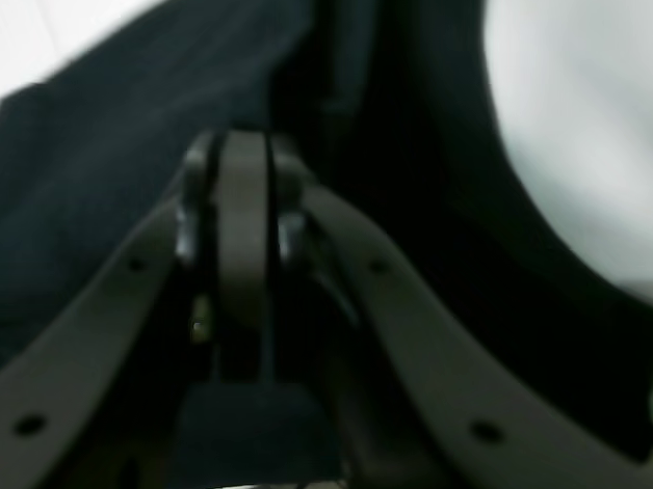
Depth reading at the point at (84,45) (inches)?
9.5 inches, roughly.

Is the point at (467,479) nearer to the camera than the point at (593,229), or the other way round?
The point at (467,479) is closest.

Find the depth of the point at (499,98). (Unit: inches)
It's roughly 8.4 inches from the lens.

